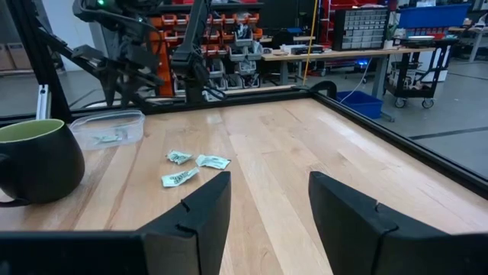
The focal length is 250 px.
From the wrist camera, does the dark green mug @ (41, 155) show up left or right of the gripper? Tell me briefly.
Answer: Going by the photo, left.
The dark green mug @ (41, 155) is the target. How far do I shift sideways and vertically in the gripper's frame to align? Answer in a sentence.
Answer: It's 0.280 m to the left and 0.079 m down in the gripper's frame.
